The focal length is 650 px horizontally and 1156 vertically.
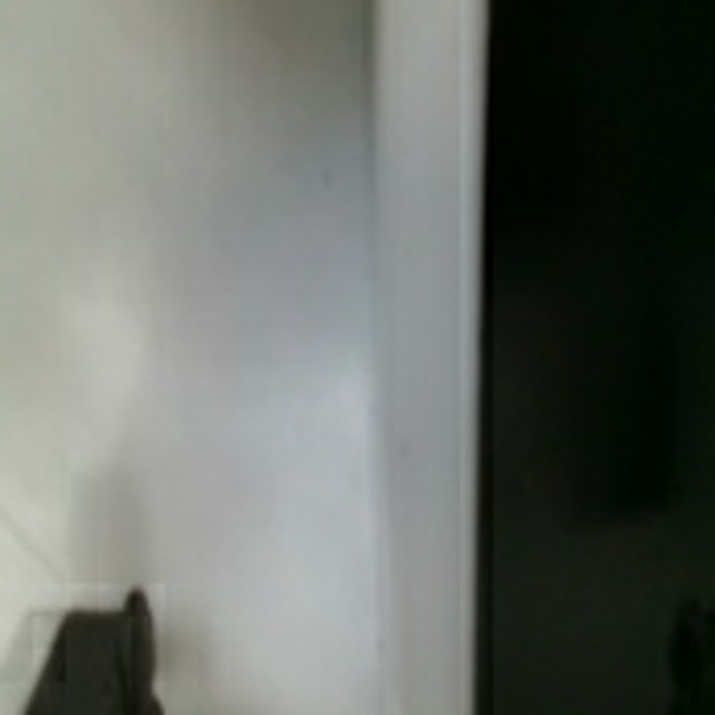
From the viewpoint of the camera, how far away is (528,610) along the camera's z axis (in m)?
0.09

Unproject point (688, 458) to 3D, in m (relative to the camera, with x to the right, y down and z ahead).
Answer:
(0.043, 0.007, 0.083)

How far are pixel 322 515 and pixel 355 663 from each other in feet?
0.05

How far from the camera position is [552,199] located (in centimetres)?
7.4

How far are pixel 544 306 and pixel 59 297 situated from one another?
0.195ft

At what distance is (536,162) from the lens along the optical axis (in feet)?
0.24

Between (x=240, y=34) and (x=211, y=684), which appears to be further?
(x=211, y=684)

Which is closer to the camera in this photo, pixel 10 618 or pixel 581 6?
pixel 581 6

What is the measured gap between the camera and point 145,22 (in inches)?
2.90

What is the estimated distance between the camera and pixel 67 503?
0.09 meters

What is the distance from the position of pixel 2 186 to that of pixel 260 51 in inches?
1.26

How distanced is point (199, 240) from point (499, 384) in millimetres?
38

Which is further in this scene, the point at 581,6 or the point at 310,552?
the point at 310,552

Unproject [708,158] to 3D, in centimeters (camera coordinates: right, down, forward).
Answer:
(4.0, -1.3, 7.4)

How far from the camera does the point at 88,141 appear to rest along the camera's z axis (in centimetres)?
7.7

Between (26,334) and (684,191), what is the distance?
8.0 centimetres

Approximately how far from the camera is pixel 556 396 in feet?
0.26

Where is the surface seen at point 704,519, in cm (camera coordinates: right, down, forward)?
(4.6, 1.2, 8.6)

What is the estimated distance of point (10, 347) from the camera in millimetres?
82

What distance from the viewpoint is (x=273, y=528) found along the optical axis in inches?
3.59

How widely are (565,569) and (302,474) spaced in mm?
36
